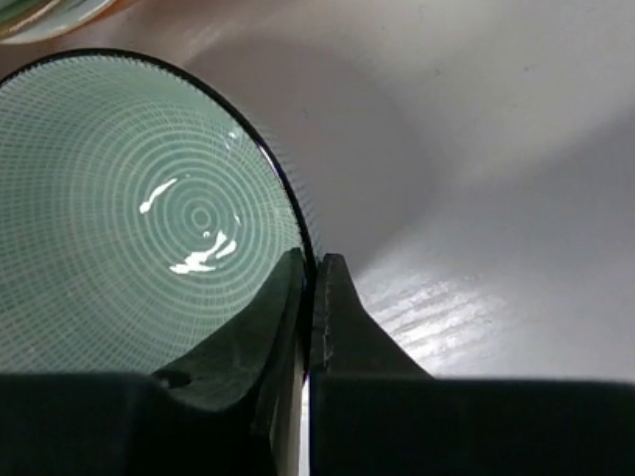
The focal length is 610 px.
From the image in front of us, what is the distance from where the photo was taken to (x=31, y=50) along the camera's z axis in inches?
8.48

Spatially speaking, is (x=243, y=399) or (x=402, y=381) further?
(x=243, y=399)

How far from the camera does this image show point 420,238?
188 millimetres

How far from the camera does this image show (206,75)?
0.646ft

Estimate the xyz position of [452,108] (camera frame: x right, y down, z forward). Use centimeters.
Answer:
(3.9, -3.8, 17.4)

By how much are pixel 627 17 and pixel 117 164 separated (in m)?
0.15

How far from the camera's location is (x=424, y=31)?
17.1cm

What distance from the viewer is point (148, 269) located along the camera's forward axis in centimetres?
20.2

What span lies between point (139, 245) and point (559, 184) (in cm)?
13.0

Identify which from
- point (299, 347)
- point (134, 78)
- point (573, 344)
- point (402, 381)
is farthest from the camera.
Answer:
point (573, 344)

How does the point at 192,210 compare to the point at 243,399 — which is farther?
the point at 192,210

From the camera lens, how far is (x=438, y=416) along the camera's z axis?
0.110 feet

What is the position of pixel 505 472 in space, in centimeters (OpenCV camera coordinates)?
(1.0, 1.2, 3.2)

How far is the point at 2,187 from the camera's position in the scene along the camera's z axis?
175mm

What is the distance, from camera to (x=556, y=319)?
0.592 ft

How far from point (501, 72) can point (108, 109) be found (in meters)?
0.11

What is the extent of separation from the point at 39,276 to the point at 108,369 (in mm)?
36

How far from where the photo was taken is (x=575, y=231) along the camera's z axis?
0.564 ft

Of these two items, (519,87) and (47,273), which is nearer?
(519,87)

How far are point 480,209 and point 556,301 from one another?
0.04m

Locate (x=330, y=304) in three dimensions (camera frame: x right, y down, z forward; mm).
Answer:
(2, 11, 108)

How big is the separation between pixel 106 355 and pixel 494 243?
0.12 metres

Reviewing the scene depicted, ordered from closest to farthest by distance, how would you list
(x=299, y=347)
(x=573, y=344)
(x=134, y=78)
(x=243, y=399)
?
(x=243, y=399) → (x=299, y=347) → (x=134, y=78) → (x=573, y=344)
